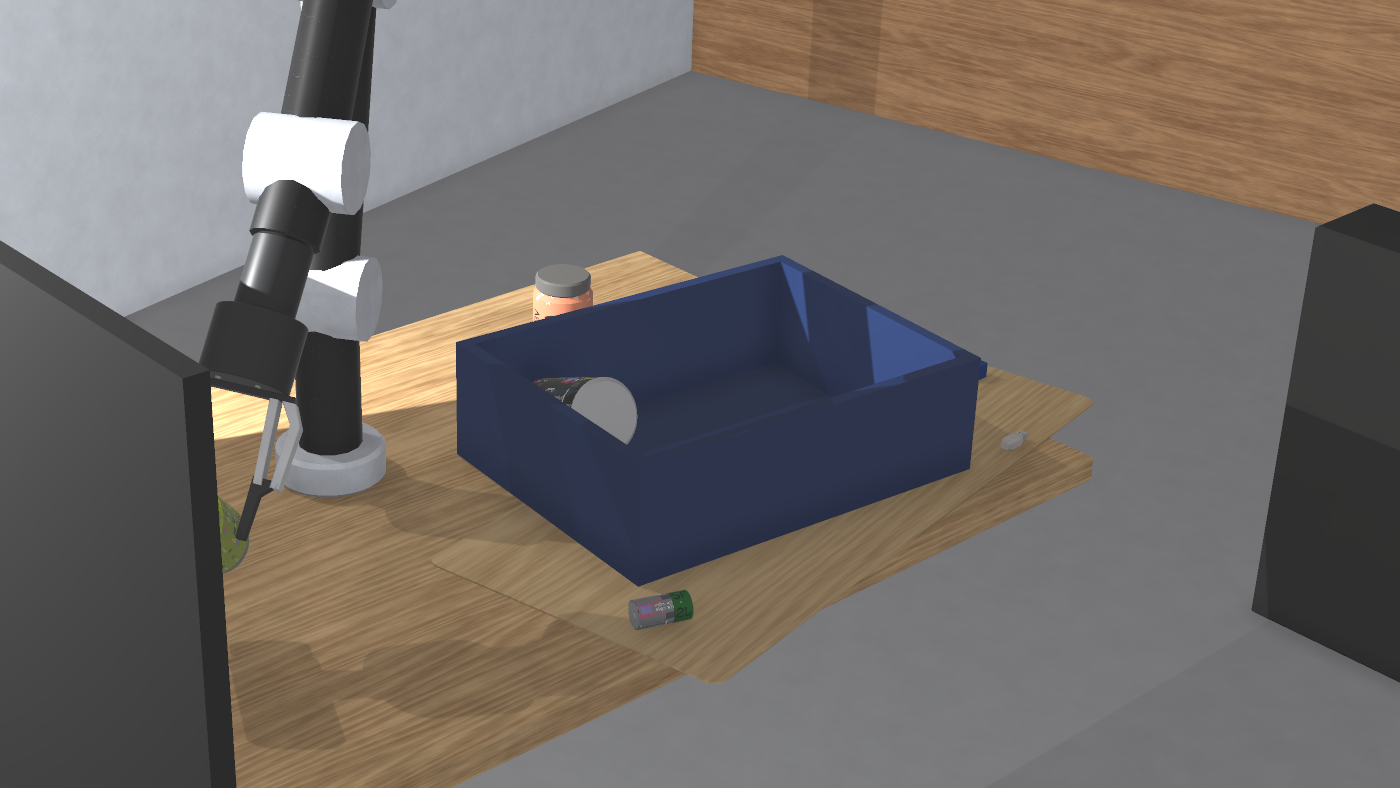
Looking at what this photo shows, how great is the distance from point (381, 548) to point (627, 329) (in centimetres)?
37.0

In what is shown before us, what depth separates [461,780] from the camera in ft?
5.842

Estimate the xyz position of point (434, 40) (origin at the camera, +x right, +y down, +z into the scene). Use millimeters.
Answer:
(-614, -817, 5267)

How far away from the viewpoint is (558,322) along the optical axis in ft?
7.265

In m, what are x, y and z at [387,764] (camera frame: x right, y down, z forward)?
(-0.241, 0.285, 1.756)

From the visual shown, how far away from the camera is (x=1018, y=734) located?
11.267 feet

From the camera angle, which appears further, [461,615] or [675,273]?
[675,273]

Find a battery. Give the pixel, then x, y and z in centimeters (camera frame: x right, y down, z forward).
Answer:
[660,609], at (-3.3, 18.3, 193.2)

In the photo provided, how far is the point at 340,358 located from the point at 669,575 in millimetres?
367

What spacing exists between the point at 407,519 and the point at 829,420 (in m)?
0.399

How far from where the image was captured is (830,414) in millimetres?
2073

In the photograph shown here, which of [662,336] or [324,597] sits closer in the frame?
[324,597]

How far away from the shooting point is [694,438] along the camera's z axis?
7.404 feet

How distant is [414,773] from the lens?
174.7cm

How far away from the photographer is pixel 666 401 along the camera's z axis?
2329mm

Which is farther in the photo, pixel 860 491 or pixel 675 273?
pixel 675 273

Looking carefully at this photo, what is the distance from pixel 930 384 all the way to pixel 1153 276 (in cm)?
302.8

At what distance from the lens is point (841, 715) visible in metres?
3.462
